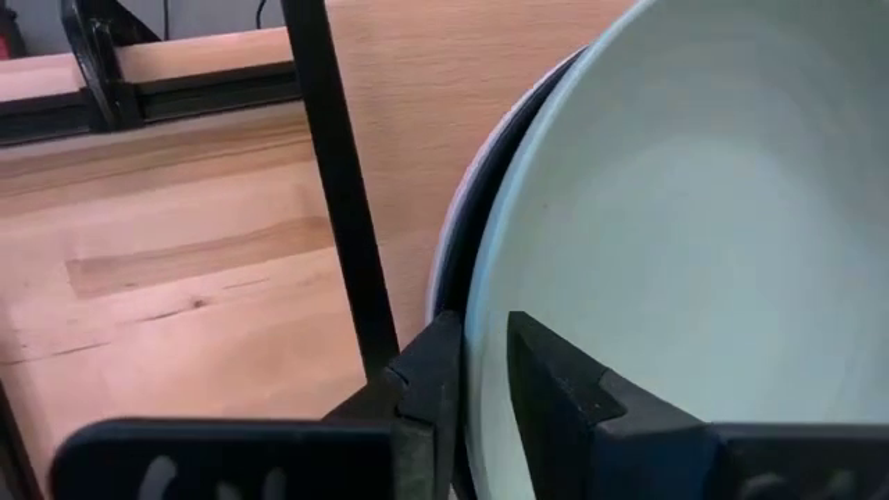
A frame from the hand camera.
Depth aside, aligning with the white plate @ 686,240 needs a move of three inches to the right and zero inches up.
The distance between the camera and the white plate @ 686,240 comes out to six inches.
